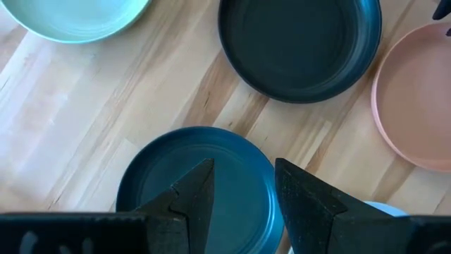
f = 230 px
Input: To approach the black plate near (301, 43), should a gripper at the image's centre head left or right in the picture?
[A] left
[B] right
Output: [B] right
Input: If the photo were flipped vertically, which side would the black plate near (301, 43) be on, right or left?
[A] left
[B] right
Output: [B] right
